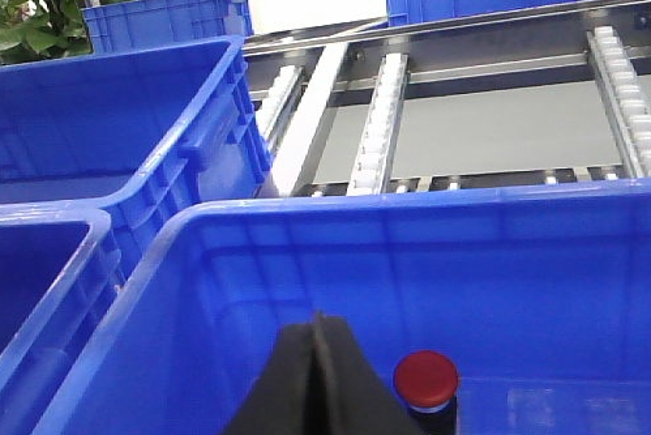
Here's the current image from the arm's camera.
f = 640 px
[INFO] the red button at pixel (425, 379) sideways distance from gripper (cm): right by 7.0
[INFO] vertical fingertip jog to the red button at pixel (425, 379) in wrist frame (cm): down by 16.8
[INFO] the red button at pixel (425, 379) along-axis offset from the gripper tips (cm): 22.5
